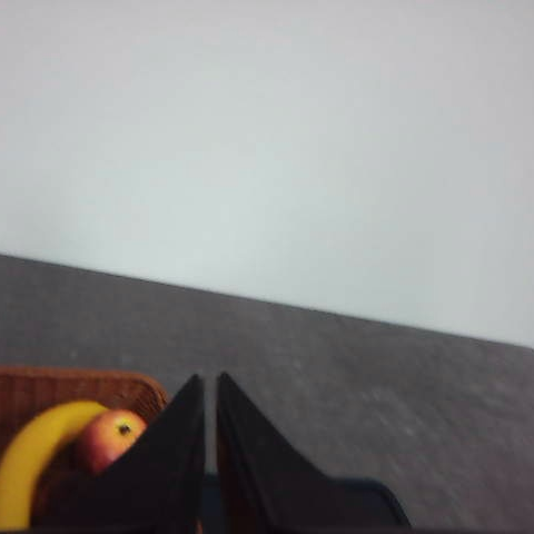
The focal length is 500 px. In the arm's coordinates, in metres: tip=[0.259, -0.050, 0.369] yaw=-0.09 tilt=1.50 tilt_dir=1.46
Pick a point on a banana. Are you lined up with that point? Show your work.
Banana: at (30, 461)
Where the gripper would land if lowered straight down: below the image
Offset right in the image ≈ -0.070 m
Offset up in the image ≈ 0.221 m
Image right, in the arm's axes = (cos(yaw), sin(yaw)) = (cos(-0.09), sin(-0.09)) = (0.996, -0.090)
Image up, in the arm's axes = (-sin(yaw), cos(yaw)) = (0.090, 0.996)
Move = offset right * image right + offset up * image up = -0.070 * (0.996, -0.090) + 0.221 * (0.090, 0.996) = (-0.050, 0.226) m
New position = tip + move = (0.259, -0.050) + (-0.050, 0.226) = (0.209, 0.176) m
Length of the move = sqrt((-0.050)^2 + 0.226^2) = 0.231 m
Lined up (within 0.02 m)? 0.231 >= 0.02, so no
